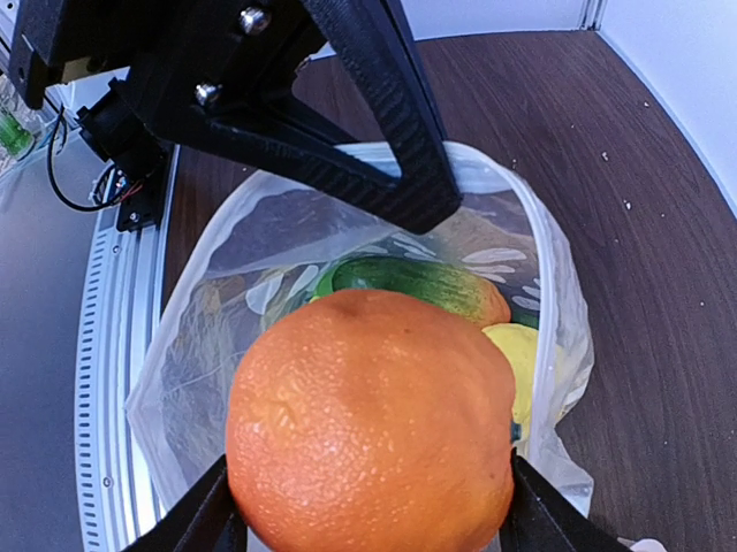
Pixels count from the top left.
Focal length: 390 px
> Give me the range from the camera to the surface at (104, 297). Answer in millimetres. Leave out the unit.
389
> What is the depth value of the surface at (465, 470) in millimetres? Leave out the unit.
63
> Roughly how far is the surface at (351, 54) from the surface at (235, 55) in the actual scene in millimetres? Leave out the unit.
26
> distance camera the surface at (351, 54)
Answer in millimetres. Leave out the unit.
69
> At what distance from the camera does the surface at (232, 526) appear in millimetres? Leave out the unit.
69
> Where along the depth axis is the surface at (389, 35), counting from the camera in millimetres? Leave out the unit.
69
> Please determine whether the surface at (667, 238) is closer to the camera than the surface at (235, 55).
no
